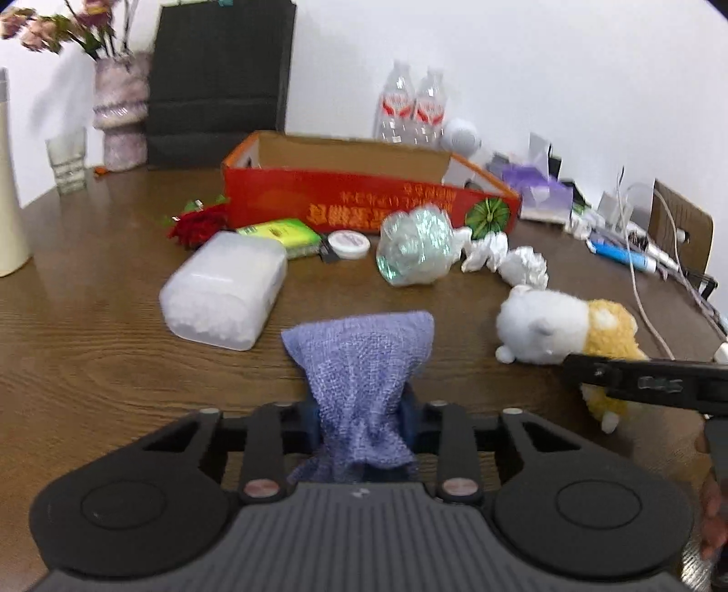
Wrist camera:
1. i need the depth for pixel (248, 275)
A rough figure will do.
About 0.20 m
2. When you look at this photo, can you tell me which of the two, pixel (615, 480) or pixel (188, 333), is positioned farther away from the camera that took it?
Pixel (188, 333)
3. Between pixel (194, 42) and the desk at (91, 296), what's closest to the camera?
The desk at (91, 296)
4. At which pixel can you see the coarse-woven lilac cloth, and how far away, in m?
(364, 364), 0.13 m
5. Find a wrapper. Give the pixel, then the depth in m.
(417, 246), 0.26 m
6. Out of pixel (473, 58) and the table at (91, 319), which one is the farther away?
Pixel (473, 58)
